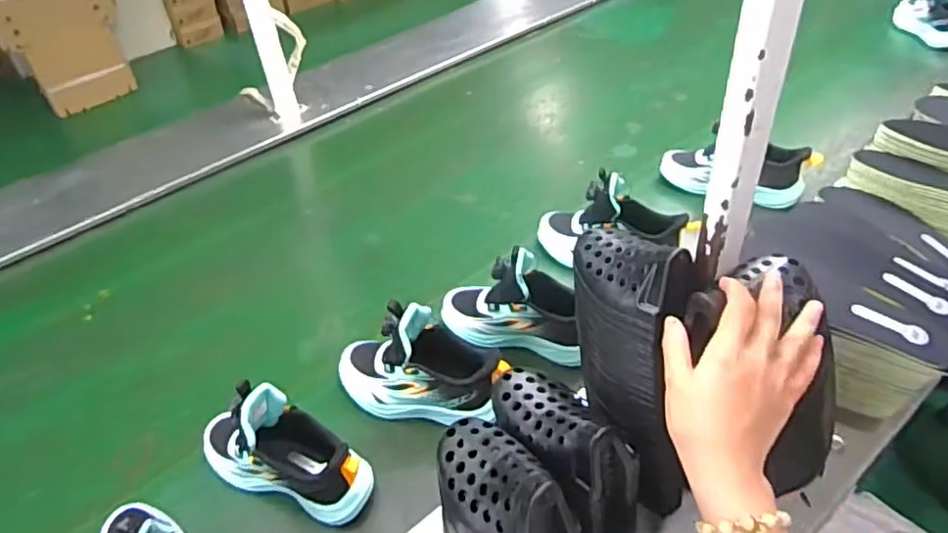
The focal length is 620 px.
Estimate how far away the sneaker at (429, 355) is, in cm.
69.6
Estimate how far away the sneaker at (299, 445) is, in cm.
64.0
